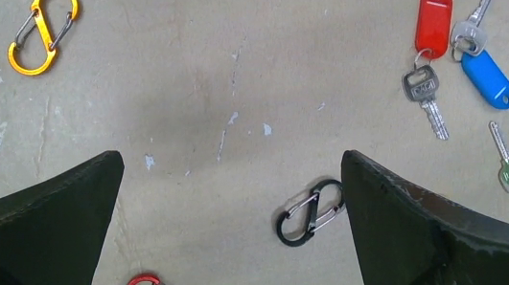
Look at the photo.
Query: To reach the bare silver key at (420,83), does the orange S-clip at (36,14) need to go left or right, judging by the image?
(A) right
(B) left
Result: (A) right
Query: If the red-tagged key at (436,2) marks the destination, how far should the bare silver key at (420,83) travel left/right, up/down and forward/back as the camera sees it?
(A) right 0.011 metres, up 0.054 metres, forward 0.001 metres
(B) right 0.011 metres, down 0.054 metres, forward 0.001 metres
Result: (A) right 0.011 metres, up 0.054 metres, forward 0.001 metres
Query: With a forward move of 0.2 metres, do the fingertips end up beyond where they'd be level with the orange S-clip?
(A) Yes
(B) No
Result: (A) Yes
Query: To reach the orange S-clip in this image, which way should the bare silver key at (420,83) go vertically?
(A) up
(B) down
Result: (A) up
